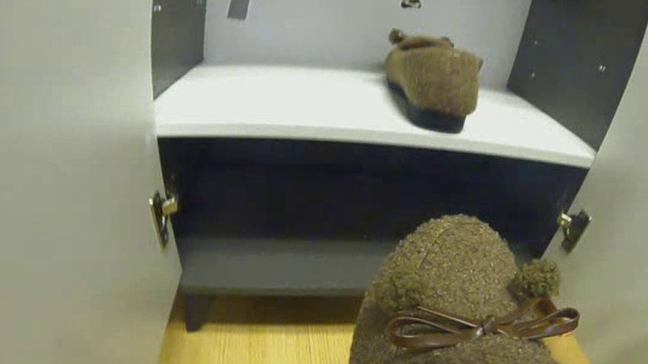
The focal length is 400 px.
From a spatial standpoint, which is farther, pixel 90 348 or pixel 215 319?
pixel 215 319

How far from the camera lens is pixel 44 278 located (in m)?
0.15

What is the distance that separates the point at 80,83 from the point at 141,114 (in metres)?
0.10

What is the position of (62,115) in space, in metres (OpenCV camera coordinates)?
(-0.138, -0.045, 0.170)

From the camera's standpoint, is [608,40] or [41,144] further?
[608,40]

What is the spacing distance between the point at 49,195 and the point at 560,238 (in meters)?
0.49

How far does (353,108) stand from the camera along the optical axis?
0.36 metres

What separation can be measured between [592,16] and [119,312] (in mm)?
623

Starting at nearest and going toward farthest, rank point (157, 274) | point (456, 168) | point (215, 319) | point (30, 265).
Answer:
point (30, 265), point (157, 274), point (215, 319), point (456, 168)

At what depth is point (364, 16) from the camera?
534 millimetres

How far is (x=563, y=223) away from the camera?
39.0 cm

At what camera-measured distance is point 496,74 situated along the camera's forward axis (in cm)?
59.1

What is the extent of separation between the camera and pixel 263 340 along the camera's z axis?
0.38m

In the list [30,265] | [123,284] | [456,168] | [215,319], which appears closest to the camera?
[30,265]

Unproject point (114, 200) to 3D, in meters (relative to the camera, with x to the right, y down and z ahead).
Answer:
(-0.145, 0.010, 0.240)

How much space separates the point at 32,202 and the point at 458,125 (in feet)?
1.05

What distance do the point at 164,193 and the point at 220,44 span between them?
0.32 meters

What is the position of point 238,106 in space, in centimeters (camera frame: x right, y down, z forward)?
(-7.9, -8.1, 34.8)

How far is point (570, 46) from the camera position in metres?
0.43

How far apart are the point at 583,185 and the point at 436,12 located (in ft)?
1.19

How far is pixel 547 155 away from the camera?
13.54 inches

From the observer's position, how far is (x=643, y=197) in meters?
0.28
